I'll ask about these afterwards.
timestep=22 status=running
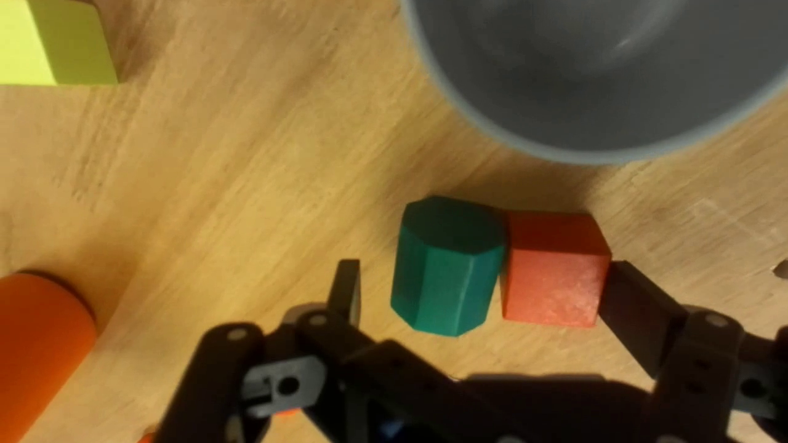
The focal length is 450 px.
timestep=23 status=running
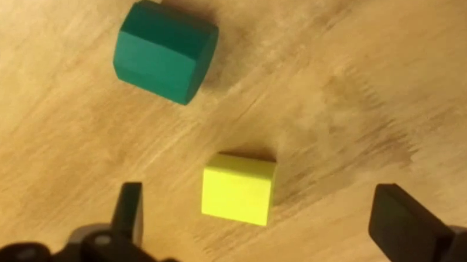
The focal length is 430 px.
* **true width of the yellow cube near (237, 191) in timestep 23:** 1.4 inches.
